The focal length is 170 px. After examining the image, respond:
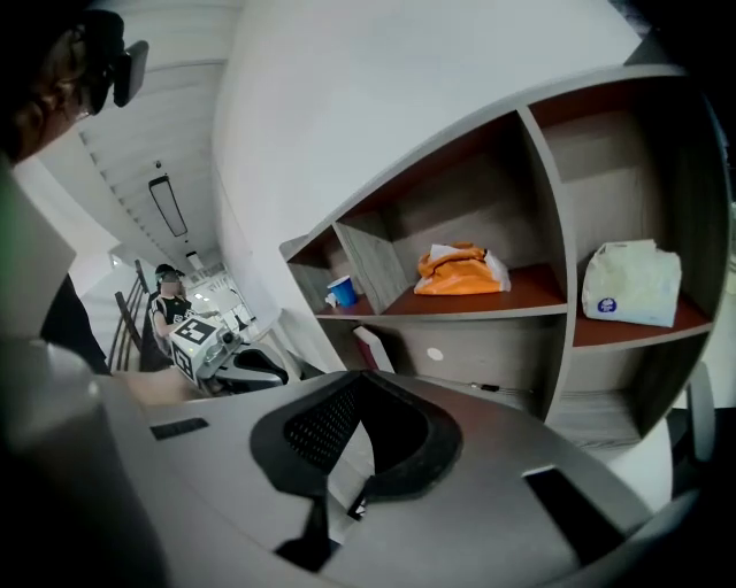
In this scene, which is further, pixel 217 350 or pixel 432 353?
pixel 432 353

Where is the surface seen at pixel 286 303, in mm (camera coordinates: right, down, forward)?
(-597, 115, 1241)

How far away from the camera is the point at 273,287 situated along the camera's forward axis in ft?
4.326

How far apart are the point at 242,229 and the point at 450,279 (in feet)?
5.296

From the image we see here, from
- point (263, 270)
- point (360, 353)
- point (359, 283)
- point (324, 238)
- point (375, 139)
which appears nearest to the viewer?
point (375, 139)

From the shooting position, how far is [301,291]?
0.569 meters

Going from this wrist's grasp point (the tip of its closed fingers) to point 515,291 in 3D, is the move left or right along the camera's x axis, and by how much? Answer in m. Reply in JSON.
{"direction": "right", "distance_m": 0.219}

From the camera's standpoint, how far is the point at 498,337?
0.329 meters

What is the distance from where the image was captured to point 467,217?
0.274 m

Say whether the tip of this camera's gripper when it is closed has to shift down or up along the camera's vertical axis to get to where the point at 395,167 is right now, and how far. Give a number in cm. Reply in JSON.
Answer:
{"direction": "up", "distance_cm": 20.6}

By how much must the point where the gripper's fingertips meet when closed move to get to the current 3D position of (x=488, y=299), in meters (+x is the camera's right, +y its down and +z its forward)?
(0.183, -0.038, 0.114)

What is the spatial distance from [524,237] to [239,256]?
239.6 cm

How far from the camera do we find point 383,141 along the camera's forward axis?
292 millimetres

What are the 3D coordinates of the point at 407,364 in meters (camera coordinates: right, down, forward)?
(0.152, 0.279, 0.595)

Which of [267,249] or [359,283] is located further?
[267,249]

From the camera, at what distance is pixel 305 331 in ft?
4.121

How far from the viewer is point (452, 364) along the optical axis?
45.4cm

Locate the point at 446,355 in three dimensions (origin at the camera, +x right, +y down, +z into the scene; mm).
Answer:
(232, 193, 454)

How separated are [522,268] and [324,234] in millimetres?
417

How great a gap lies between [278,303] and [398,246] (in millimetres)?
1328

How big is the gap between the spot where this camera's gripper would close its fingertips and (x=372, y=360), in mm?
469

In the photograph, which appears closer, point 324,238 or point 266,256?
point 324,238

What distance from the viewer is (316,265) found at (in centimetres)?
61.2

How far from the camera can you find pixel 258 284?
1.666m

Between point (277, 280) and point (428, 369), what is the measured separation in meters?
1.083

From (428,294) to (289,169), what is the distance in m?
0.622

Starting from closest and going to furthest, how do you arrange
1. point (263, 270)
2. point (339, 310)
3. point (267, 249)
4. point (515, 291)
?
point (515, 291), point (339, 310), point (267, 249), point (263, 270)
